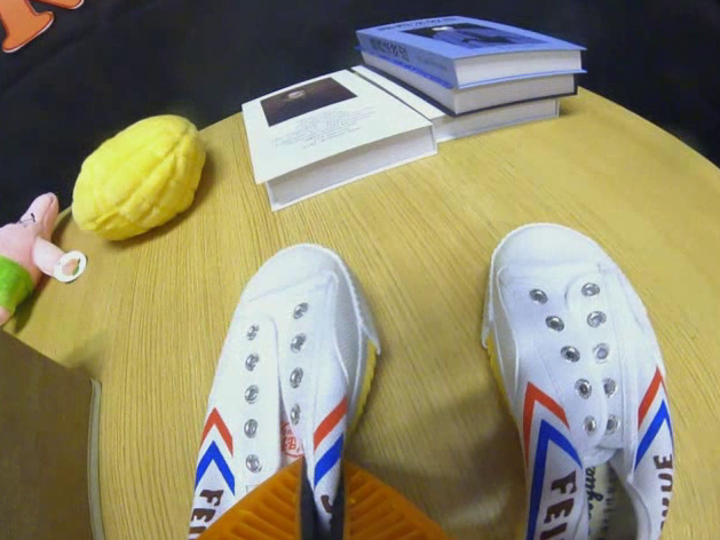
### Distance of point 204,351 from the lens? (Unit: cm) A rough figure will do. Leave out the unit.
24

### Distance of point 133,248 from the lens? (Unit: cm) A rough figure will do. Leave out the unit.
35

### Distance of point 450,87 from the lens? (Unit: cm) A rough figure will do. Leave out the unit.
28

### Distance of point 578,426 from the lens? (Unit: cm) A rough figure will do. Leave out the unit.
12

